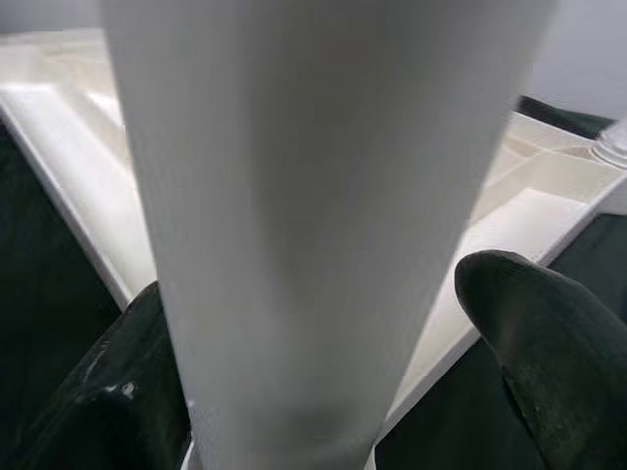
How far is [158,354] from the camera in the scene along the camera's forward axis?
0.203ft

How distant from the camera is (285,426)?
0.206 ft

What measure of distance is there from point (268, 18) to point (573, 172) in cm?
24.8

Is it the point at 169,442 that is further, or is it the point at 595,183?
the point at 595,183

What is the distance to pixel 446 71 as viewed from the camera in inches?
1.97

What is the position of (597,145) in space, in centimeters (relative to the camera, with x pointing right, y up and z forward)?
(17.4, 5.2, 24.1)

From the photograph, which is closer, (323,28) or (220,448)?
(323,28)

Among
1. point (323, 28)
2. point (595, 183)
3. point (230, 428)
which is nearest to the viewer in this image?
point (323, 28)

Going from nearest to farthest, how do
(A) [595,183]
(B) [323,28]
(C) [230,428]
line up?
(B) [323,28] < (C) [230,428] < (A) [595,183]

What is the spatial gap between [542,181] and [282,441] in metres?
0.23

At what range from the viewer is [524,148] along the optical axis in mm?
255

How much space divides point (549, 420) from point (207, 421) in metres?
0.06

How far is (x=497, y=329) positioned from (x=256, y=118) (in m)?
0.06

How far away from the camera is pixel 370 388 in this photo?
64 mm

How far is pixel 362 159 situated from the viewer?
49 millimetres

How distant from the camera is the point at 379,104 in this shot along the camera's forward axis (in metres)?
0.05

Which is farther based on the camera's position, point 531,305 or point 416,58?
point 531,305

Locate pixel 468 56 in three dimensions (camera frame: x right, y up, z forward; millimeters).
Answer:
(25, 28, 64)

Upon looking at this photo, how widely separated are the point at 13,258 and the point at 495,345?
188mm

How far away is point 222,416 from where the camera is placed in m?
0.06

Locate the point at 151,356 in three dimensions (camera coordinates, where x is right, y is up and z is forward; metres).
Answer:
(-0.025, -0.020, 0.061)

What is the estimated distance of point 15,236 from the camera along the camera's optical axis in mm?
178

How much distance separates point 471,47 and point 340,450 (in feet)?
0.24
